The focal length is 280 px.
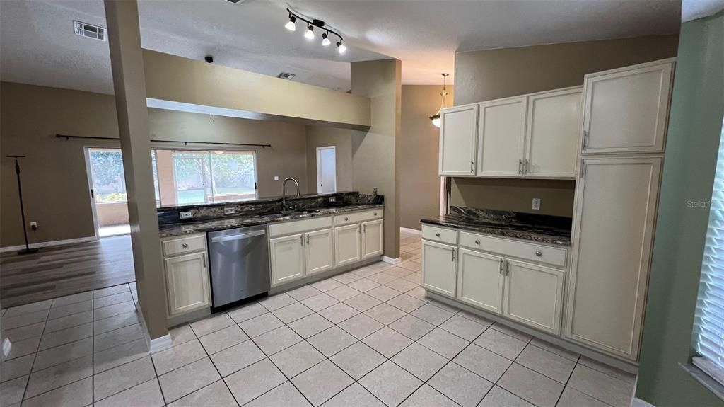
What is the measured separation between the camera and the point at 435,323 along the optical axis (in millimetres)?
2607

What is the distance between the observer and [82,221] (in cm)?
555

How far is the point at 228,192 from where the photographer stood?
304 inches

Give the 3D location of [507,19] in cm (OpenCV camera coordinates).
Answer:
(122, -154, 236)

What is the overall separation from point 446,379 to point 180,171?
7.51 m

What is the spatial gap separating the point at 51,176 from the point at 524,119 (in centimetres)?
772

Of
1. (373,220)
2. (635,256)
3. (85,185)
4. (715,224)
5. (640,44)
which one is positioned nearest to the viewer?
(715,224)

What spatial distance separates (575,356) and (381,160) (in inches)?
121

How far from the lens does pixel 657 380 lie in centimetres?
160

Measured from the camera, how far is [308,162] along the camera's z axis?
8695 millimetres

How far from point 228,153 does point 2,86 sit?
377 cm

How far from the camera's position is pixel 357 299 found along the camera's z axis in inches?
122

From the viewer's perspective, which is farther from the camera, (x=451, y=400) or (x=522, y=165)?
(x=522, y=165)

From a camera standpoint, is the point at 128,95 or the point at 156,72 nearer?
the point at 128,95

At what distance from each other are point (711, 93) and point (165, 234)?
11.9ft

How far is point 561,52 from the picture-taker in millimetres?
2582

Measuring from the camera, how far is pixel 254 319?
8.91 feet

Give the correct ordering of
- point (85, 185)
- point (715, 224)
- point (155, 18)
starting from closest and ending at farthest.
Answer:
1. point (715, 224)
2. point (155, 18)
3. point (85, 185)

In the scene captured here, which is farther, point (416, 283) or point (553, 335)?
point (416, 283)

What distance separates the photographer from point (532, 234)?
2.29 meters

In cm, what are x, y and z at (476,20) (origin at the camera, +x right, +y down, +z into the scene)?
(100, -159, 246)

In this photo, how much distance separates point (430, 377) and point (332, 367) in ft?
2.25

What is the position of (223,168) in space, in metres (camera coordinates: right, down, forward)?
(-3.71, -0.94, 7.51)
